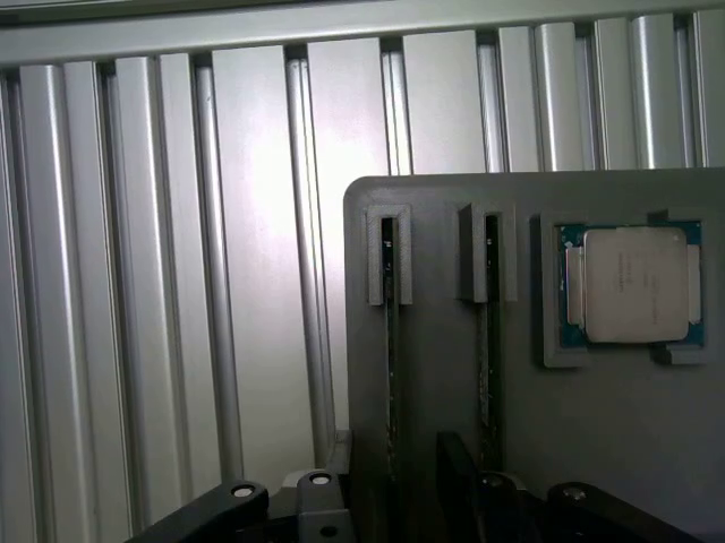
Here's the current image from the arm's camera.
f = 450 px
Depth estimate for the square silver processor located at <632, 289>, please.
A) 160 mm
B) 288 mm
A) 160 mm
The square silver processor located at <632, 289>: how wide?
A) 48 mm
B) 103 mm
C) 218 mm
A) 48 mm
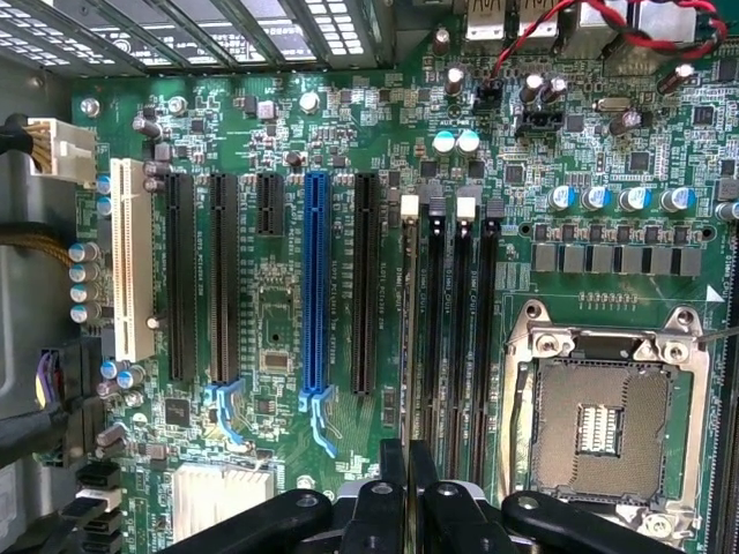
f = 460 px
Depth estimate for the motherboard located at <465, 264>, please.
A) 348 mm
B) 182 mm
B) 182 mm
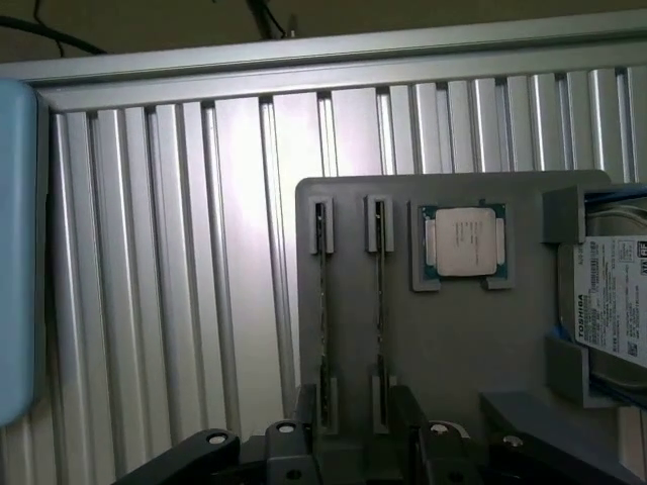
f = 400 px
Depth estimate for the square silver processor chip located at <463, 234>, please.
A) 245 mm
B) 450 mm
C) 825 mm
A) 245 mm
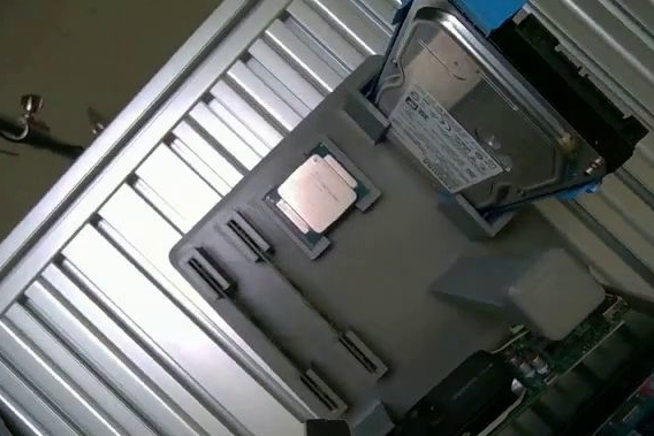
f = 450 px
Depth estimate for the labelled hard drive located at <484, 136>, please.
A) 420 mm
B) 205 mm
C) 101 mm
D) 49 mm
B) 205 mm
